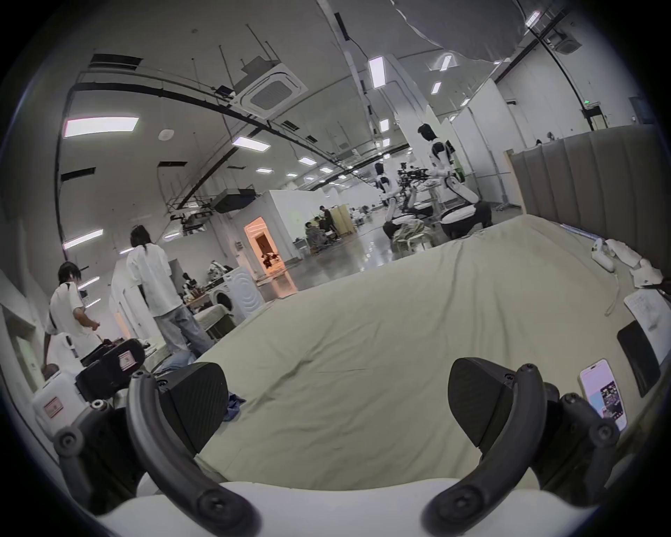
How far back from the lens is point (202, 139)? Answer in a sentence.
Relative to the camera, point (202, 139) sits at a depth of 444 centimetres.
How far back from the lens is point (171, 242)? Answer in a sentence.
Relative to the camera, point (171, 242) sits at a depth of 577 centimetres.
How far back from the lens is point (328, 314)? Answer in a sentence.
Relative to the camera, point (328, 314) sits at a depth of 83 centimetres.
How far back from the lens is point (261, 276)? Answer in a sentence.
Relative to the camera, point (261, 276) sits at a depth of 838 centimetres.
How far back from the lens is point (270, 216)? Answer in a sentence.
Relative to the camera, point (270, 216) sits at a depth of 752 centimetres.
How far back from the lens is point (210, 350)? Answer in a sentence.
Relative to the camera, point (210, 350) sits at a depth of 101 centimetres.
